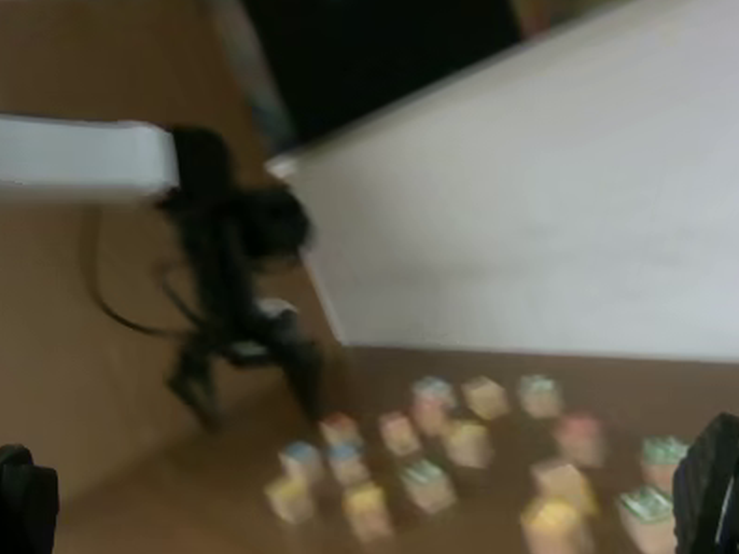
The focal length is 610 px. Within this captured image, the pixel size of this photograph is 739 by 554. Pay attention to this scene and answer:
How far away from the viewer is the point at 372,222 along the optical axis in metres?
1.03

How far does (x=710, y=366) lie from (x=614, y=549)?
299 millimetres

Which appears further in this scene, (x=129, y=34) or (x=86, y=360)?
(x=129, y=34)

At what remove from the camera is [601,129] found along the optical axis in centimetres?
67.4

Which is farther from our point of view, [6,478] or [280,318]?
[280,318]

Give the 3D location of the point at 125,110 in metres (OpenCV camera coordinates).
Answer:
(-0.426, -0.290, 1.028)

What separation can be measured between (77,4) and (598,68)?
860mm

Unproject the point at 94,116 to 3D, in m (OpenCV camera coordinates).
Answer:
(-0.467, -0.272, 0.992)

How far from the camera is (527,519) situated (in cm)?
51.9

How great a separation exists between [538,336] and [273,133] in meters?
0.65

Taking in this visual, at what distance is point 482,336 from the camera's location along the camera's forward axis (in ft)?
3.06

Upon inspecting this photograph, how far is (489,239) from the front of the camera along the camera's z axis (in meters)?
0.85

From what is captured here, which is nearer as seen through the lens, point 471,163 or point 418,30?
point 471,163

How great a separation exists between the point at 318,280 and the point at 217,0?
0.59m

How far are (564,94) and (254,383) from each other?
0.74 metres

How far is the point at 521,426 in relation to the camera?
67.6 cm

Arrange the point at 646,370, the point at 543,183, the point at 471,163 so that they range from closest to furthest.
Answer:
the point at 646,370
the point at 543,183
the point at 471,163

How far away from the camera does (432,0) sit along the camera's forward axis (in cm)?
146.8

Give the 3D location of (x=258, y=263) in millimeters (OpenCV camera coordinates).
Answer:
(-106, -13, 574)

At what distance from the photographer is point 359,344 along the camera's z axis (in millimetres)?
1205

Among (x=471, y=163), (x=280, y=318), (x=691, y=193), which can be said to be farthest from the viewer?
(x=471, y=163)

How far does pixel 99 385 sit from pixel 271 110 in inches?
23.59

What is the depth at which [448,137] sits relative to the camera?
0.84m
